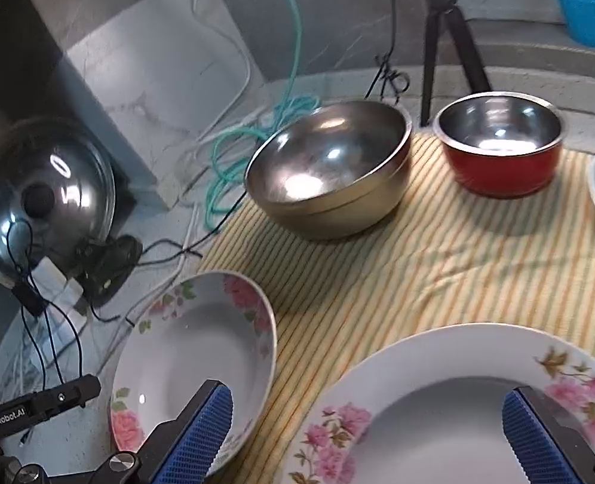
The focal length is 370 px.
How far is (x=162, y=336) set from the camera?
31.7 centimetres

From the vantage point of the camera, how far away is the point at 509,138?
0.281 metres

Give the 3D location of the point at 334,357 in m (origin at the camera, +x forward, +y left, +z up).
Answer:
(0.244, -0.024, -0.079)

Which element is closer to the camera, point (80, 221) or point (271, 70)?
point (80, 221)

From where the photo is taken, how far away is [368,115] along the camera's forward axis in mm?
319

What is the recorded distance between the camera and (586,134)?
31.8 centimetres

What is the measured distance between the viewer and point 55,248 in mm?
550

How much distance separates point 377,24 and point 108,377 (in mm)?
591

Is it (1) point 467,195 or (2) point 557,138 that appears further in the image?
(1) point 467,195

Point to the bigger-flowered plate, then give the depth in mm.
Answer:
(196,351), 307 mm

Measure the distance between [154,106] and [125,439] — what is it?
0.485 metres

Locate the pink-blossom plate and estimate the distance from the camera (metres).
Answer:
(459, 483), 0.151 metres

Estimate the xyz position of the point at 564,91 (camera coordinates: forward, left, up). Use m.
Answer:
(0.344, -0.318, 0.204)

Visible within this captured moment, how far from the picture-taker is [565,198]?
239 millimetres

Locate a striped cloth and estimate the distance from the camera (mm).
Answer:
(482, 267), 233 mm

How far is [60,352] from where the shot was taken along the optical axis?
477mm

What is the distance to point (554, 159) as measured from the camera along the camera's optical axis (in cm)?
22.2

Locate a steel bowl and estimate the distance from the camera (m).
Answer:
(327, 172), 0.341 m

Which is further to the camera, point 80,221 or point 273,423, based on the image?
point 80,221

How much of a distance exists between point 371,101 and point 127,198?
0.550 meters

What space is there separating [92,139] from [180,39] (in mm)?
238

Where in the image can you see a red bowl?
(500, 148)
